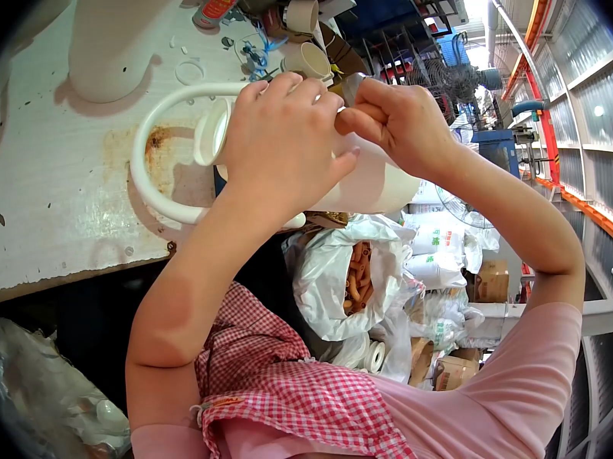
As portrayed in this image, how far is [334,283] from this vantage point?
646 millimetres

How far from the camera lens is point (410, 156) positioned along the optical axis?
0.648 feet

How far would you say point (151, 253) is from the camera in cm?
28.0

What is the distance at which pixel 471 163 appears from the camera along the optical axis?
0.186 m

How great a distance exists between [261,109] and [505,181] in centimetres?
24.2

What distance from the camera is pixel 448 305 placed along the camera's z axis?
2.753 metres

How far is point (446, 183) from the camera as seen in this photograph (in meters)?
0.204

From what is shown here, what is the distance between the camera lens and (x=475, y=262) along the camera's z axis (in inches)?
102.57

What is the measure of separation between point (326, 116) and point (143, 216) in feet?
0.910

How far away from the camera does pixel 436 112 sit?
18.0 centimetres

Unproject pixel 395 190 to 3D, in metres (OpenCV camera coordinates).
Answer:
(0.154, -0.069, 0.386)

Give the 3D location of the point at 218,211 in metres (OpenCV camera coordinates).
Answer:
(-0.068, -0.014, 0.175)

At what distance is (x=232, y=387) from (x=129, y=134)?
16.80 inches

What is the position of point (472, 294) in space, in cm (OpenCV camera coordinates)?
(281.5, 107.7, 315.1)

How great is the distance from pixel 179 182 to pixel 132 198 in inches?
3.15

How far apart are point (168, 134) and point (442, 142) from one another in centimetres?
37.2

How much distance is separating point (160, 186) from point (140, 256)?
105mm

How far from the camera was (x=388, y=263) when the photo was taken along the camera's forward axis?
73.2cm
